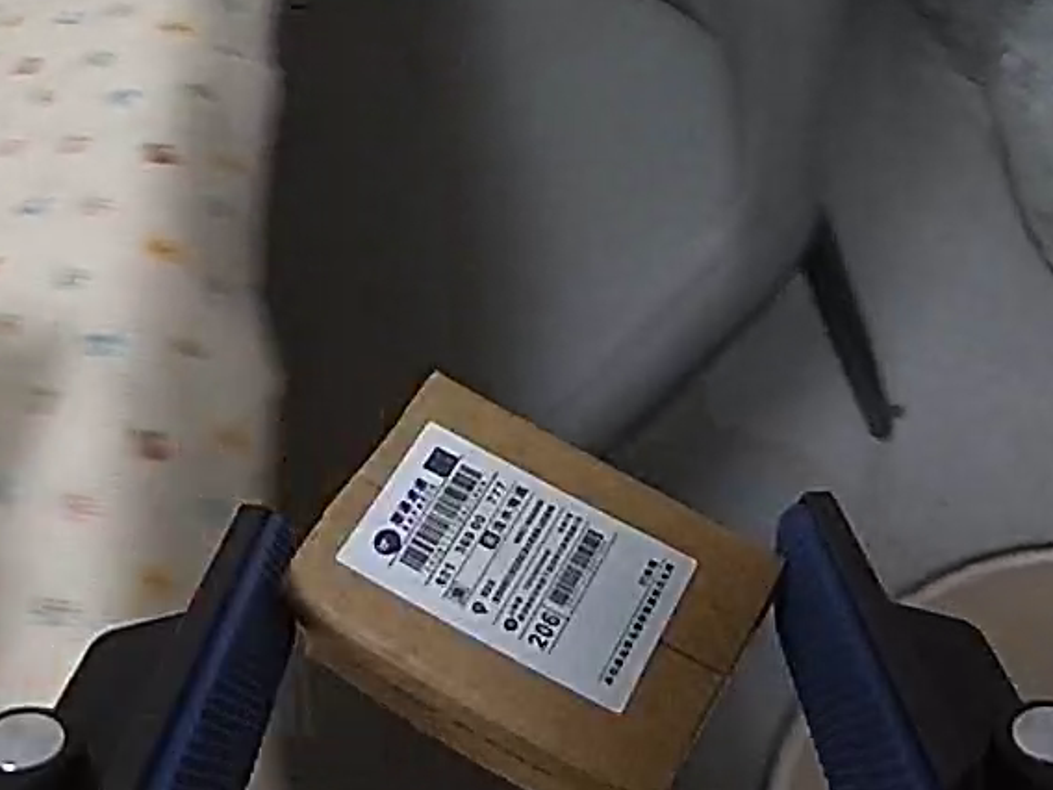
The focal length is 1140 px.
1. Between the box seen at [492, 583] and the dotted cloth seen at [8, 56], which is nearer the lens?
The closer one is the box.
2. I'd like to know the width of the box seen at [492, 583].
I'd put it at 4.2 centimeters.
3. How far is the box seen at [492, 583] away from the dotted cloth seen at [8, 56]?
Close to 30.6 centimeters.
